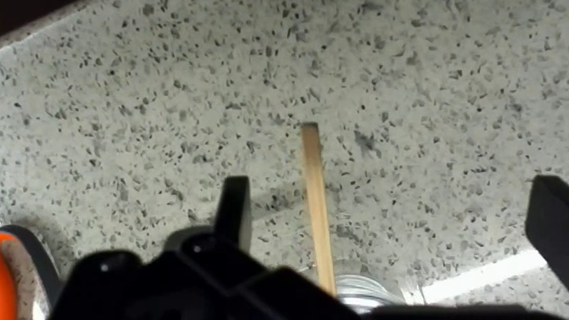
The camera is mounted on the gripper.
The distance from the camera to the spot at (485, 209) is 253 mm.
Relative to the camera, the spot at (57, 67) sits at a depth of 267 mm.
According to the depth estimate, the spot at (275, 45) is 253 mm from the camera.
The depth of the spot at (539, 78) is 242 mm.
